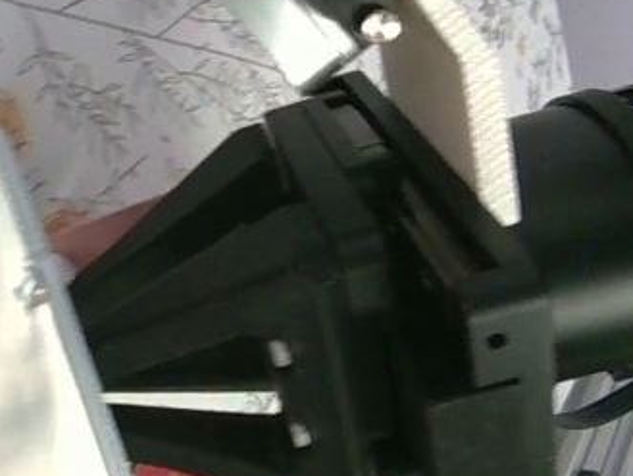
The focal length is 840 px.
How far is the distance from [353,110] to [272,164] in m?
0.024

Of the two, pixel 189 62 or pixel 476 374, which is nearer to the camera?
pixel 476 374

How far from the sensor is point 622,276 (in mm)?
166

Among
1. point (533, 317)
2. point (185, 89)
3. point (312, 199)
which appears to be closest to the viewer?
point (533, 317)

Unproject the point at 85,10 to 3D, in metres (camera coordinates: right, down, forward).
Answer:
(-0.064, -0.063, 0.225)

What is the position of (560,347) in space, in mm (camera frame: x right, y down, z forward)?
(44, 21, 169)

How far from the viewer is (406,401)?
157 millimetres

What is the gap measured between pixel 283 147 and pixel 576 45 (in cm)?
54.2

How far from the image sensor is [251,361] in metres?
0.193

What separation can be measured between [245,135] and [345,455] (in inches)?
2.80

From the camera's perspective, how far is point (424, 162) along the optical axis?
164 millimetres

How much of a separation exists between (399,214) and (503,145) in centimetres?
2.2

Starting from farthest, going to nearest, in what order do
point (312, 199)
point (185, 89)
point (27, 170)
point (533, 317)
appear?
1. point (185, 89)
2. point (27, 170)
3. point (312, 199)
4. point (533, 317)

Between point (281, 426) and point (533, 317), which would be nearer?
point (533, 317)

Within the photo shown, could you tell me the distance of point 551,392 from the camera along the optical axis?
14.4 cm

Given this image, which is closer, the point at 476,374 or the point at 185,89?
the point at 476,374

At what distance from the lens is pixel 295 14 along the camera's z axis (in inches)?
5.36

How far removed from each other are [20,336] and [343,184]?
0.076 metres

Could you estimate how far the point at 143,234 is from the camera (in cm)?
18.2

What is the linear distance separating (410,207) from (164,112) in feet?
0.381

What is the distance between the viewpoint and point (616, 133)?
0.567 ft

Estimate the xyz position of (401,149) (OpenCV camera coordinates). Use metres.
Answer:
(0.015, -0.017, 0.170)

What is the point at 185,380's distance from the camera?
18.8 centimetres
